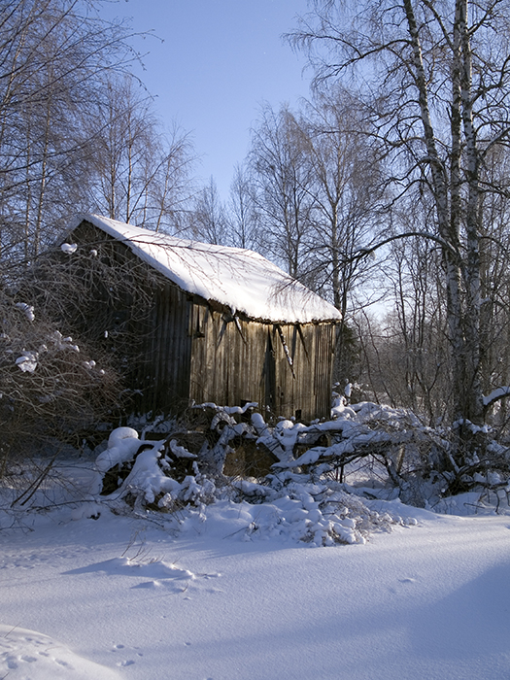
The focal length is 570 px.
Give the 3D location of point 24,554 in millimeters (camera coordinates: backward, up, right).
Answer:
(-5684, -2153, -2314)

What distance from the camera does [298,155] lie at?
24.6 meters

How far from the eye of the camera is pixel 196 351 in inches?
421

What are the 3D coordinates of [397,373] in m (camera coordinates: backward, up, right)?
(-15.57, -0.92, 3.93)

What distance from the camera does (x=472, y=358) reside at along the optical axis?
9141mm

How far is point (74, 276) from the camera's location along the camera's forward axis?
582 centimetres

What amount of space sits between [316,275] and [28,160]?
203 inches

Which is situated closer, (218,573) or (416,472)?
(218,573)

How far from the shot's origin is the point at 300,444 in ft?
31.3

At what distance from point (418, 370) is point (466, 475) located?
18.0 feet

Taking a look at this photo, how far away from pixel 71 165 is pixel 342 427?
589 cm

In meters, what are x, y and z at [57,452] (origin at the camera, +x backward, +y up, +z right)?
(-7.23, -1.44, -2.52)

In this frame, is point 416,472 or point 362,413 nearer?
point 416,472

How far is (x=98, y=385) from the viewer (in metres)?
8.16

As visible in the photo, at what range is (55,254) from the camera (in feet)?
19.4

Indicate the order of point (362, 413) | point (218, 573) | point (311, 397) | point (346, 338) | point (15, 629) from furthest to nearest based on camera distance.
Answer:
point (346, 338) → point (311, 397) → point (362, 413) → point (218, 573) → point (15, 629)

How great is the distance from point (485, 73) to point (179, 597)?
374 inches

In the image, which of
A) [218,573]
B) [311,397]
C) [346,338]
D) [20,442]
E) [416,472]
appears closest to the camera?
[218,573]

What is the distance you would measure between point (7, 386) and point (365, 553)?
3726 millimetres

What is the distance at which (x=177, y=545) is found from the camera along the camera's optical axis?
19.0 ft

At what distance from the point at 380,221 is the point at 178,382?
474 centimetres

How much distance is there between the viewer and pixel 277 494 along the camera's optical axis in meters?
7.32

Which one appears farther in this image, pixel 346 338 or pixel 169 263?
pixel 346 338
